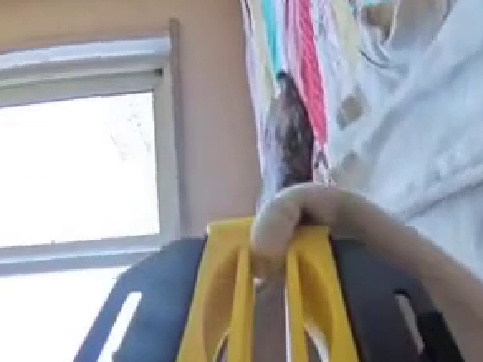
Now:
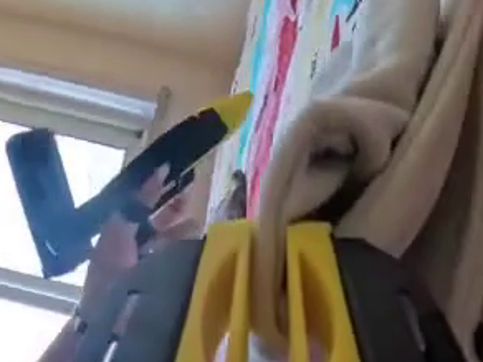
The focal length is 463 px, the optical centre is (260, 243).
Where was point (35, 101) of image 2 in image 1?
[49, 75]
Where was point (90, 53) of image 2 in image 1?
[86, 10]
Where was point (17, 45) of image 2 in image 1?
[13, 28]
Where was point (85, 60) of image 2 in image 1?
[84, 18]
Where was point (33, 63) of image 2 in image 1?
[35, 39]
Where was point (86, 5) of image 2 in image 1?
out of view
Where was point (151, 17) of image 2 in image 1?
out of view
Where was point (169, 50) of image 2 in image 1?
out of view
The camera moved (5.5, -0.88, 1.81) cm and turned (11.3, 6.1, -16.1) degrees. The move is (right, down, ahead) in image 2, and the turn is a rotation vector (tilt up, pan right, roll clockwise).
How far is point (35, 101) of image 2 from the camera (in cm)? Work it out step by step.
In image 1: (49, 75)
Lens distortion: too large to triangulate
Depth ≈ 172.8 cm
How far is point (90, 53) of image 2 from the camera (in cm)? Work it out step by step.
In image 1: (86, 10)
Lens distortion: too large to triangulate
Depth ≈ 166.4 cm
